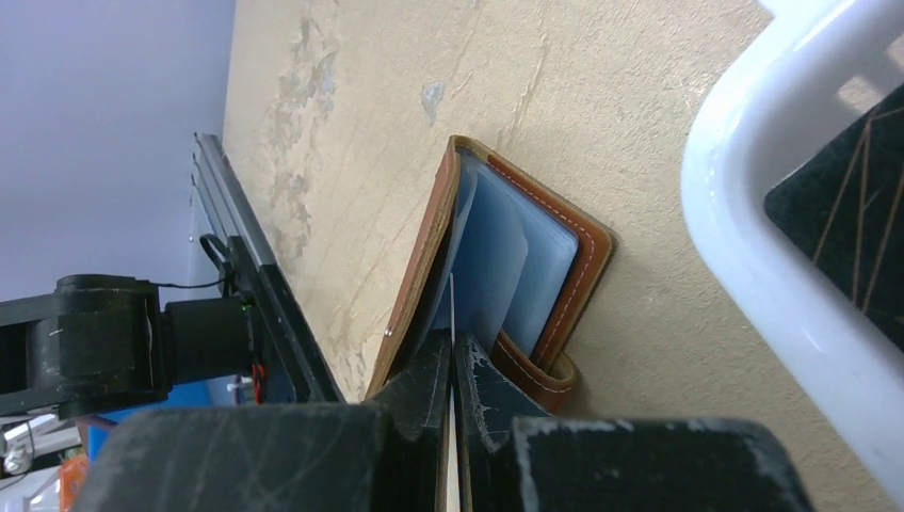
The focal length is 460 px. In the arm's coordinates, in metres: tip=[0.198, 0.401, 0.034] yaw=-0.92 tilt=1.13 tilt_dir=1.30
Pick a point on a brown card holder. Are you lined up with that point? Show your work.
Brown card holder: pixel (541, 370)
Where the gripper would land if it went straight down: (509, 336)
Gap right in the picture ~ 0.021 m
Gap up in the picture ~ -0.007 m
Picture right, in the arm's axes = (cos(yaw), sin(yaw)) = (cos(-0.92), sin(-0.92)) = (0.606, -0.796)
Picture up, in the arm's axes = (-sin(yaw), cos(yaw)) = (0.796, 0.606)
Move = gap right * picture right + gap up * picture up = 0.021 * (0.606, -0.796) + (-0.007) * (0.796, 0.606) = (0.007, -0.021) m
Goal = tip + move = (0.198, 0.401) + (0.007, -0.021) = (0.205, 0.380) m
Distance to move = sqrt(0.007**2 + (-0.021)**2) = 0.022 m
Lined up (within 0.02 m)? 0.022 >= 0.02, so no
